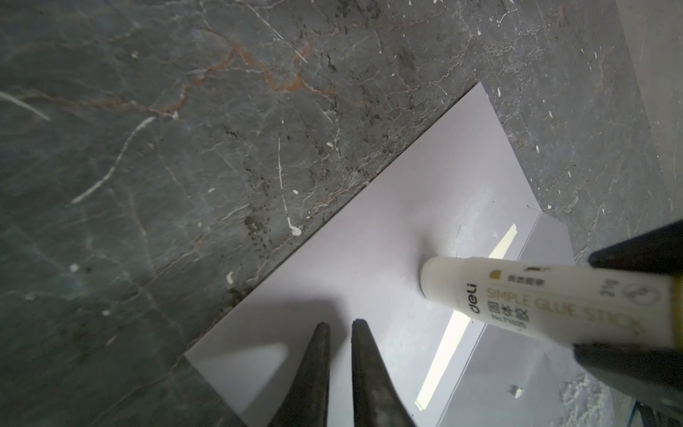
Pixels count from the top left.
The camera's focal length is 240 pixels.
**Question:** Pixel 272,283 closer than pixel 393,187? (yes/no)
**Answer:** Yes

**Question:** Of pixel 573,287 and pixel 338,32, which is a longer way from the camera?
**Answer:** Comparing pixel 338,32 and pixel 573,287, the more distant object is pixel 338,32.

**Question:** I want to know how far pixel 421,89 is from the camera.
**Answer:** As far as I can tell, pixel 421,89 is 144 mm from the camera.

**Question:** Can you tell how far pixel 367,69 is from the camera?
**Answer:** The distance between the lens and pixel 367,69 is 127 mm.

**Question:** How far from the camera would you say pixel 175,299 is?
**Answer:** The estimated depth of pixel 175,299 from the camera is 77 mm.

